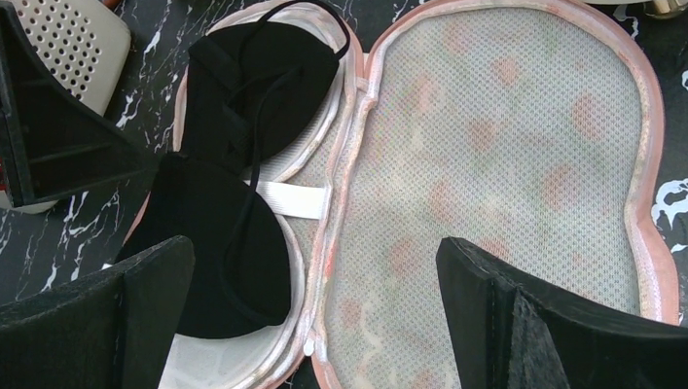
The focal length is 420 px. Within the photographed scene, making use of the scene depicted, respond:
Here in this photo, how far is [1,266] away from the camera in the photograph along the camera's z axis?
44.5 cm

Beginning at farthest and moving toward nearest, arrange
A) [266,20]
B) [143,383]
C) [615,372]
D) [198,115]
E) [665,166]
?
[198,115]
[266,20]
[665,166]
[143,383]
[615,372]

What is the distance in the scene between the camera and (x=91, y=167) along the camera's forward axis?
244 mm

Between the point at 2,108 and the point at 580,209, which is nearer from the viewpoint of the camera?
the point at 2,108

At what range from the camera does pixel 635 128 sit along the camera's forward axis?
0.241 metres

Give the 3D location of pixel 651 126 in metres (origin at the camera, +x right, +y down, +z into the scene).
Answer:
(0.170, -0.037, 0.234)

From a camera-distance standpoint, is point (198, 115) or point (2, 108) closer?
point (2, 108)

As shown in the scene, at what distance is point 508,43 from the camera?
0.283 metres

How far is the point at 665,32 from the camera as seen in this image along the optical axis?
25.2cm

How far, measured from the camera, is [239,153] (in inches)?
12.08

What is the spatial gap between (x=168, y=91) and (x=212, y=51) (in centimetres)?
10.3

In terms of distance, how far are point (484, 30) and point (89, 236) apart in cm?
39.3

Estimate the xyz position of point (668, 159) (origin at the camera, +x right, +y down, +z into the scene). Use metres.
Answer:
(0.178, -0.019, 0.233)

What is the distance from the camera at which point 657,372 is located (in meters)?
0.052

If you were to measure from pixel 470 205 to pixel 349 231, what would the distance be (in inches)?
3.19

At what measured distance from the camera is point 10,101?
19.7cm

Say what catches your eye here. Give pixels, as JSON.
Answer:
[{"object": "white band", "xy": [299, 199]}]
